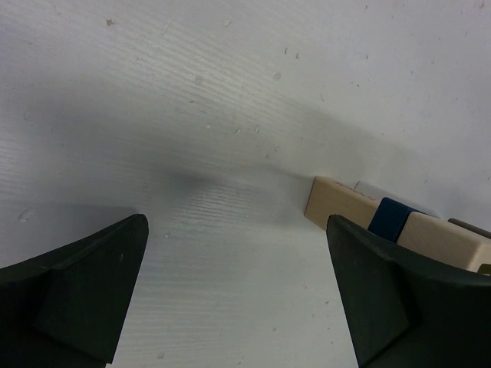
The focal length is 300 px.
TCP approach distance the dark blue block: 0.009 m
the dark blue block left/right of gripper: right
